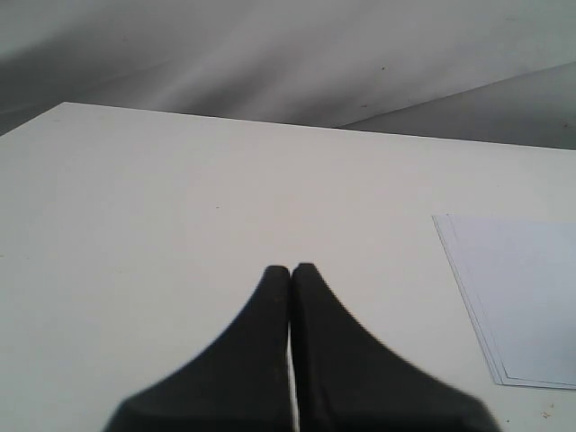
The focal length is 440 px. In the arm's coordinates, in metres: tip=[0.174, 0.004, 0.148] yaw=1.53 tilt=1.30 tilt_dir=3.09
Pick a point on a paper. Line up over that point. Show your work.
Paper: pixel (513, 265)
Spot straight below the gripper: below the picture
Error right in the picture ~ 0.223 m
Error up in the picture ~ 0.225 m
Picture right, in the arm's axes = (cos(yaw), sin(yaw)) = (cos(1.53), sin(1.53)) = (0.041, 0.999)
Picture up, in the arm's axes = (-sin(yaw), cos(yaw)) = (-0.999, 0.041)
Move = error right * picture right + error up * picture up = 0.223 * (0.041, 0.999) + 0.225 * (-0.999, 0.041) = (-0.216, 0.232) m
New position = tip + move = (0.174, 0.004) + (-0.216, 0.232) = (-0.042, 0.236) m
Distance to move = sqrt((-0.216)**2 + 0.232**2) = 0.317 m
Already lined up (within 0.02 m)? 0.317 >= 0.02, so no
